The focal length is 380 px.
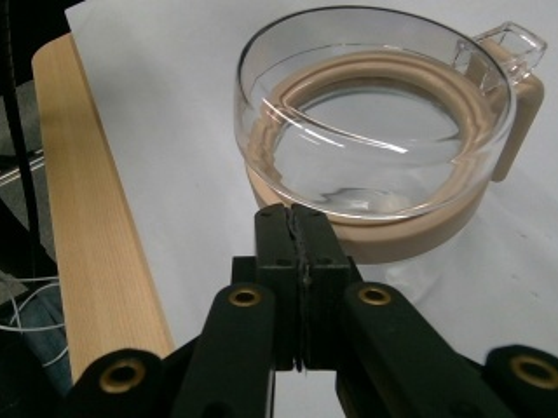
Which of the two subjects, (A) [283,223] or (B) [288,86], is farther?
(B) [288,86]

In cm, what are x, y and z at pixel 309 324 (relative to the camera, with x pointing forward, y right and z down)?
(7.6, 0.6, 2.3)

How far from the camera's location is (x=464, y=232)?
0.199 meters

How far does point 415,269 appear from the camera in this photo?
0.192 metres

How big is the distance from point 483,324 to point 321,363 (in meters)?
0.131

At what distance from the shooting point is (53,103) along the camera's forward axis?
1.095 ft

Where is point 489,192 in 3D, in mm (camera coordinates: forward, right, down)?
(208, 111, -9)

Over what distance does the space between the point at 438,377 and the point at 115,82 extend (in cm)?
33.2

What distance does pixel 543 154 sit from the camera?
0.214m

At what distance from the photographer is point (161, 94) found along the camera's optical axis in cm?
29.4

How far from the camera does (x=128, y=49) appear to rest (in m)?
0.332

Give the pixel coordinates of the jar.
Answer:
[381, 131]

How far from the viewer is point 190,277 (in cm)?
21.1

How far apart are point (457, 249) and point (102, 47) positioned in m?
0.338

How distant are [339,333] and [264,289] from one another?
0.057ft

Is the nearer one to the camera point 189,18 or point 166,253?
point 166,253

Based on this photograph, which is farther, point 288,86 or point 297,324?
point 288,86

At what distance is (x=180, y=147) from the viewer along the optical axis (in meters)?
0.263
